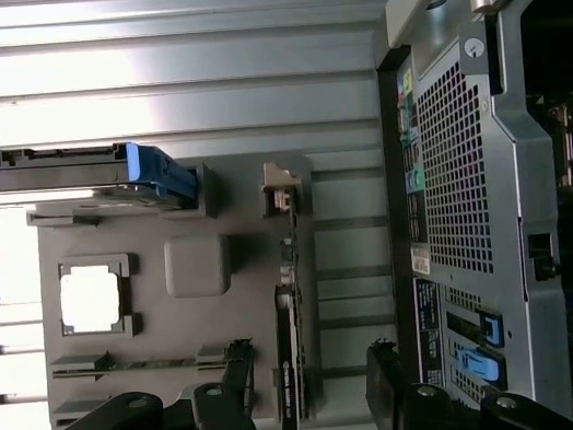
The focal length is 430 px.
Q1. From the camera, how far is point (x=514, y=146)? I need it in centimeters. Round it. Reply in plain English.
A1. In camera coordinates, point (x=514, y=146) has a depth of 18cm.

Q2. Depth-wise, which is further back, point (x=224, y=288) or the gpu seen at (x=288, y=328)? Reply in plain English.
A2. Between the gpu seen at (x=288, y=328) and point (x=224, y=288), the one that lies farther from the camera is the gpu seen at (x=288, y=328).

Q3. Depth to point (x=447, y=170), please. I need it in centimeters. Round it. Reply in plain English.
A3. The distance between the lens and point (x=447, y=170) is 25cm.

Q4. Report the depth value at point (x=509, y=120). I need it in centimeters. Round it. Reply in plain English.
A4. Relative to the camera, point (x=509, y=120) sits at a depth of 19cm.

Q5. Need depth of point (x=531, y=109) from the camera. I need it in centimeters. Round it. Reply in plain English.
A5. From where the picture was taken, point (x=531, y=109) is about 33cm away.

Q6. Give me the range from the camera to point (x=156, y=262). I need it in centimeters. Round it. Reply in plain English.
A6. The depth of point (x=156, y=262) is 34cm.

